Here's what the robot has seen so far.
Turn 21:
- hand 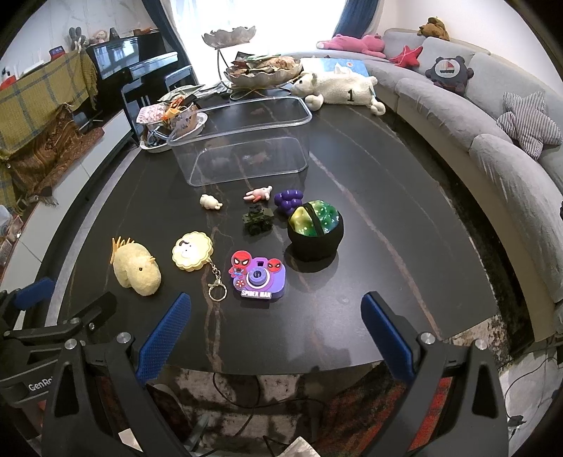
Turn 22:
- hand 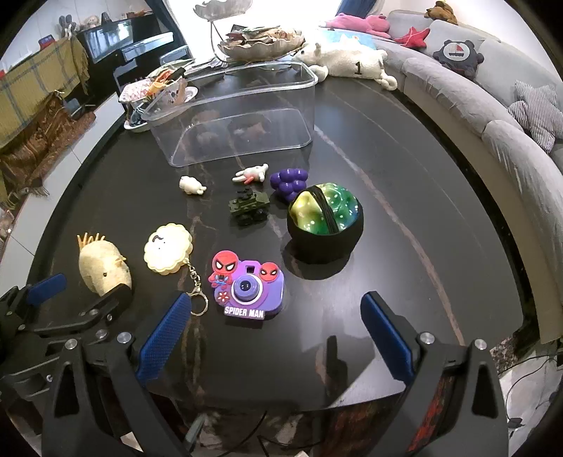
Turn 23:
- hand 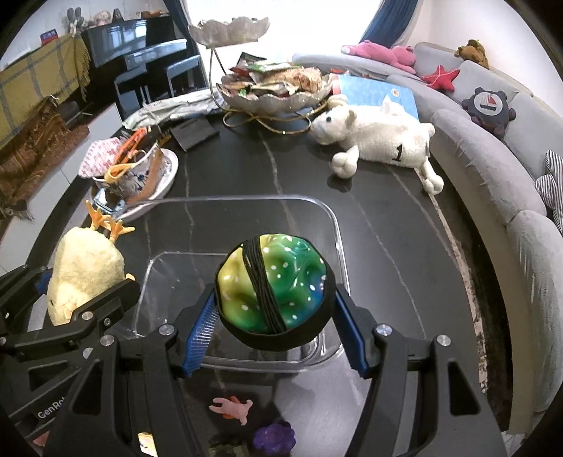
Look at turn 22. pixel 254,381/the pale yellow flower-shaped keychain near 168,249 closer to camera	Pixel 254,381
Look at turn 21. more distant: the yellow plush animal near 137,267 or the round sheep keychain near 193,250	The round sheep keychain
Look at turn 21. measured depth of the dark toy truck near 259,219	27.2 centimetres
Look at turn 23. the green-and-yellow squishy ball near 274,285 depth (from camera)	8.5 centimetres
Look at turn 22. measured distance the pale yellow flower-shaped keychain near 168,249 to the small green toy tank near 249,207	9.2 centimetres
